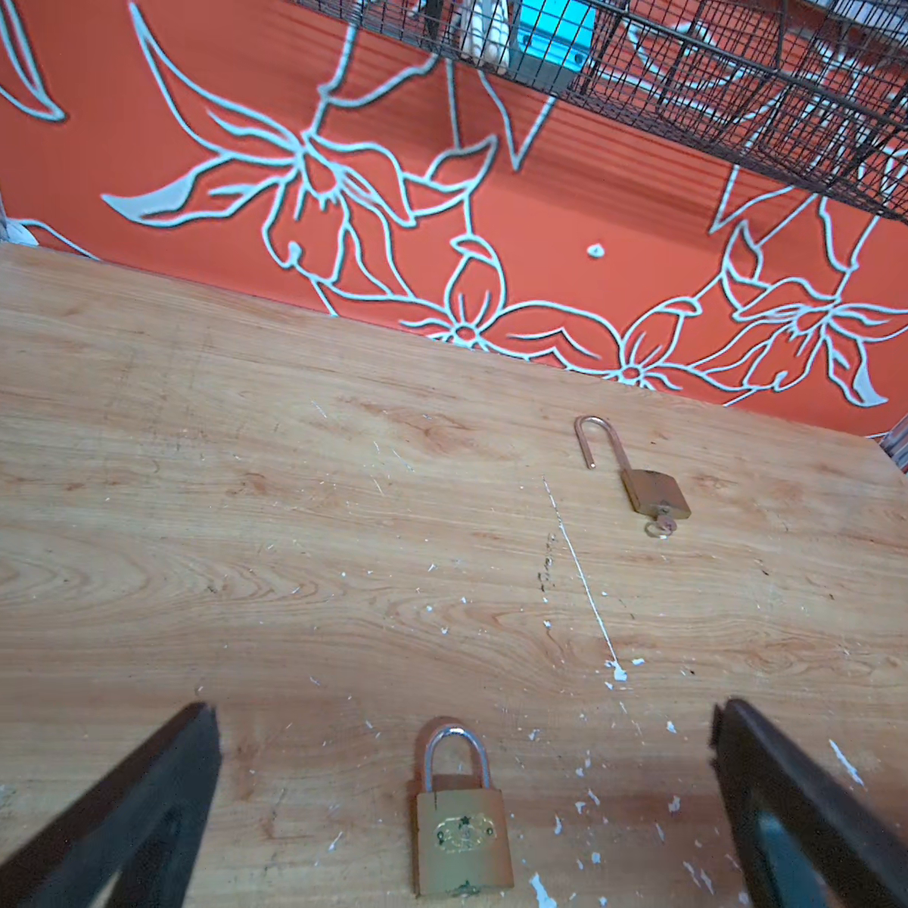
Along where the gripper points, the separation between its tips and the padlock at (463, 833) is 8 cm.
Lining up the fingers on the padlock at (463, 833) means moving them 0 cm right and 19 cm down.
